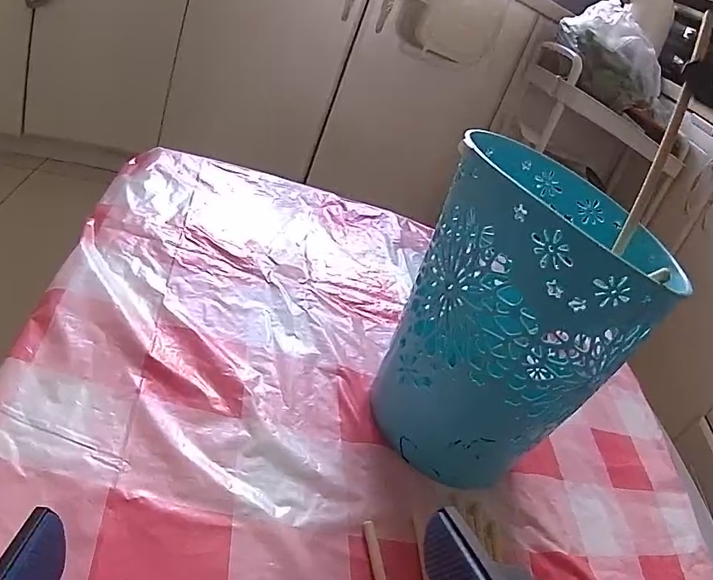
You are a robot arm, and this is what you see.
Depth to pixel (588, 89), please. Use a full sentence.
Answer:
Pixel (588, 89) lies at roughly 91.4 centimeters from the camera.
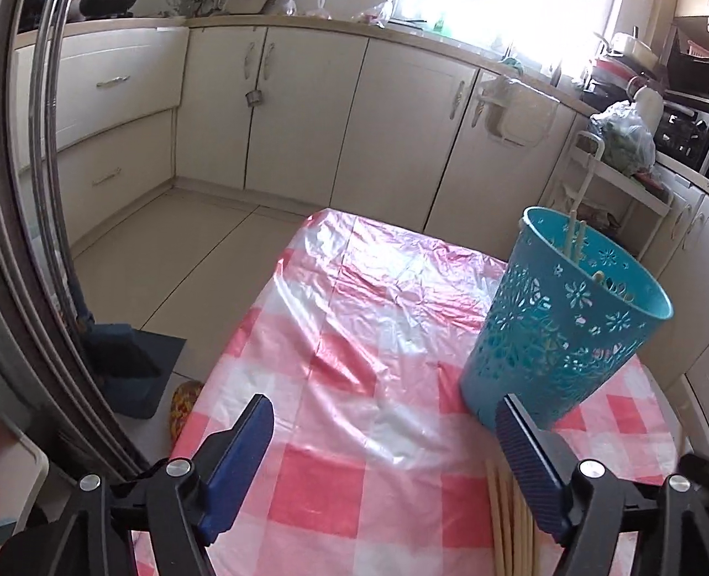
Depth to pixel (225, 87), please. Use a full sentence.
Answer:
Pixel (225, 87) lies at roughly 105.5 centimeters from the camera.
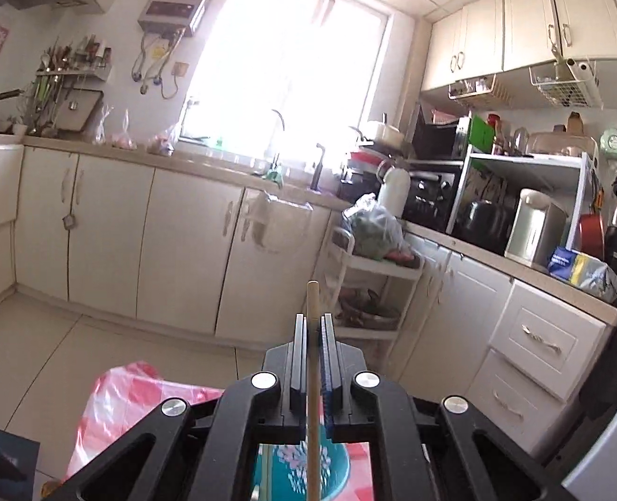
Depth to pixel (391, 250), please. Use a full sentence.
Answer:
Pixel (391, 250) lies at roughly 103.7 centimeters from the camera.
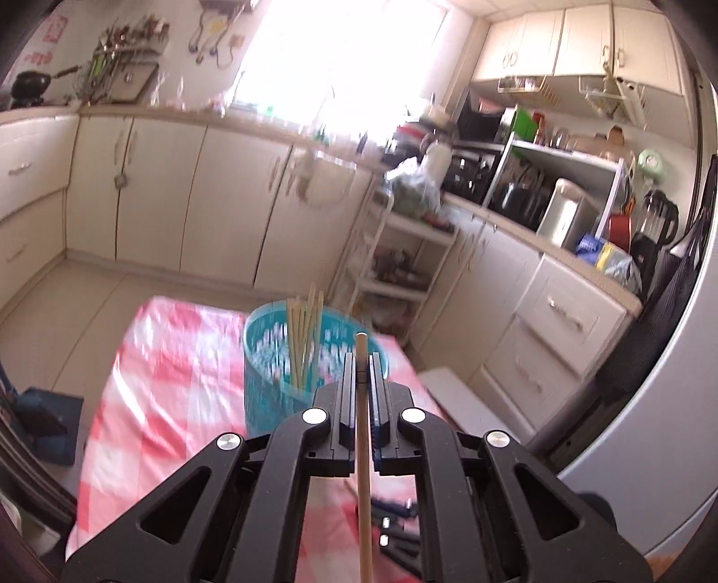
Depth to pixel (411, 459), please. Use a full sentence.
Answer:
Pixel (411, 459) lies at roughly 6.4 centimeters from the camera.
